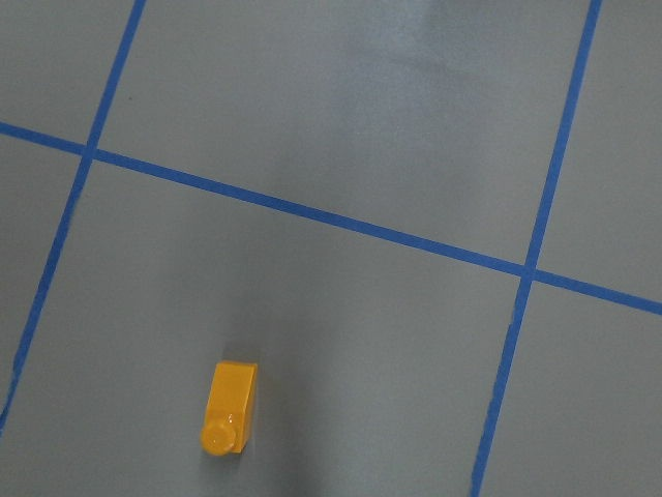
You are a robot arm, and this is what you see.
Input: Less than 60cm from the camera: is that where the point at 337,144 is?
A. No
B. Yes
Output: B. Yes
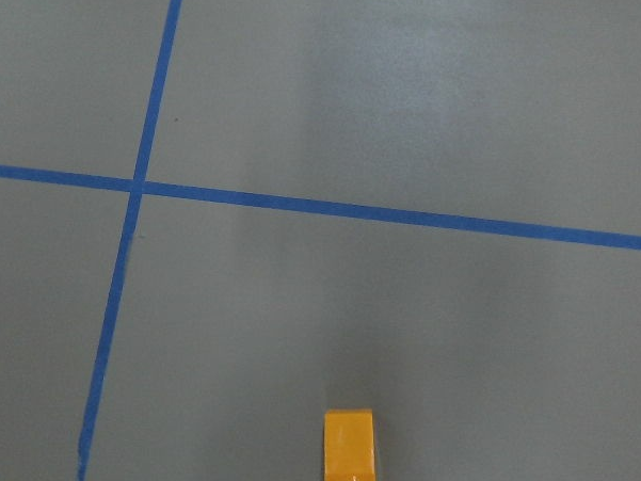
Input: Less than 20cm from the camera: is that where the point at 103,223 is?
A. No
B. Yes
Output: A. No
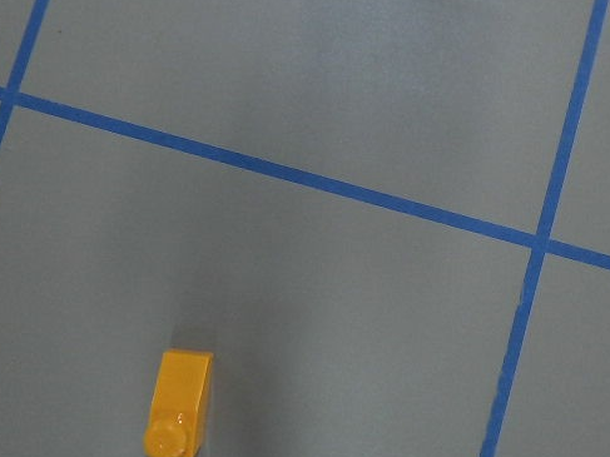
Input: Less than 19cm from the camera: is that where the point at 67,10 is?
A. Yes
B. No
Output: B. No
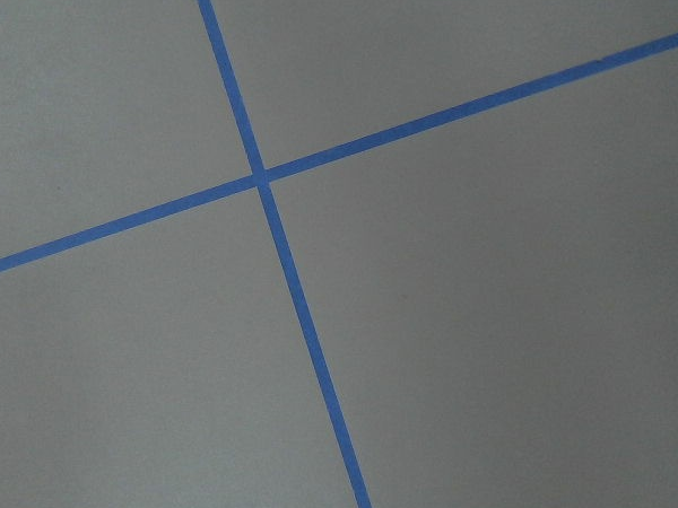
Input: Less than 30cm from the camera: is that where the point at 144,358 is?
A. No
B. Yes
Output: A. No
